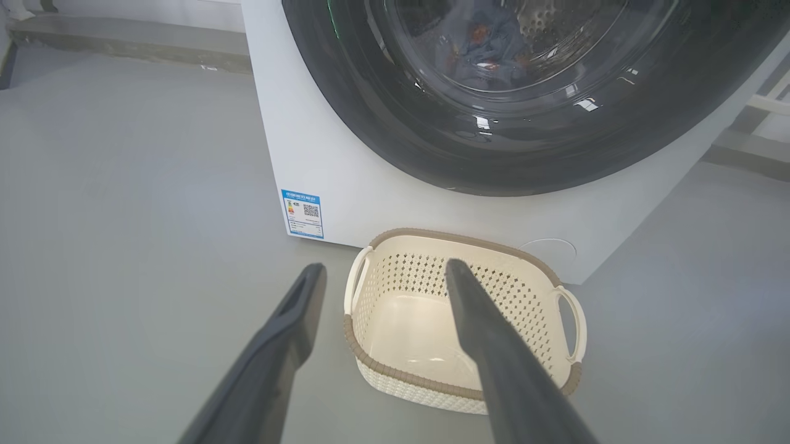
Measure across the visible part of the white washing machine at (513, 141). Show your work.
Physical span ≈ 58.1 cm
Edges: (267, 141), (711, 141)
Span in pixels = 711 − 267 = 444 px
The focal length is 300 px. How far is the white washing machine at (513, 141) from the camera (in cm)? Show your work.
Depth = focal length × physical span ÷ span in pixels = 300 × 58.1 ÷ 444 = 39.3 cm
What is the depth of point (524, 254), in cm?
45.4
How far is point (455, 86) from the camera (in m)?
0.351
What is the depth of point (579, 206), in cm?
44.5
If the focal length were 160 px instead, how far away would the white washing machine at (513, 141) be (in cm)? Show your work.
Depth = focal length × physical span ÷ span in pixels = 160 × 58.1 ÷ 444 = 20.9 cm
